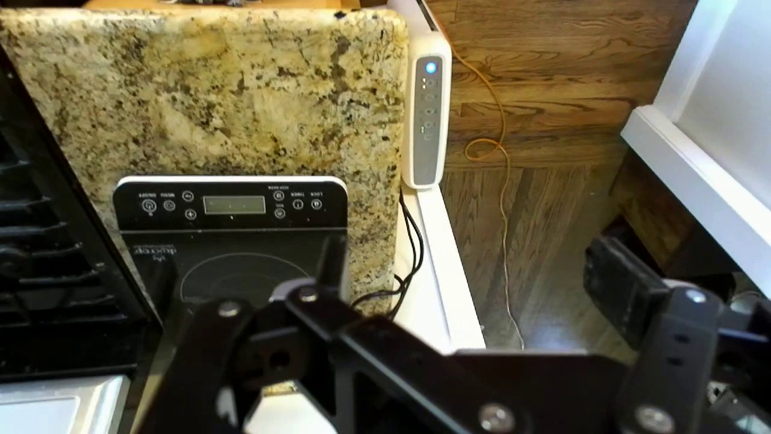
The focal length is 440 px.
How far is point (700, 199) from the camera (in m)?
1.421
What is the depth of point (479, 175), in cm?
185.2
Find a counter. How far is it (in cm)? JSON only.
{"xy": [259, 114], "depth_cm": 54.2}
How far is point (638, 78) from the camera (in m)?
1.616
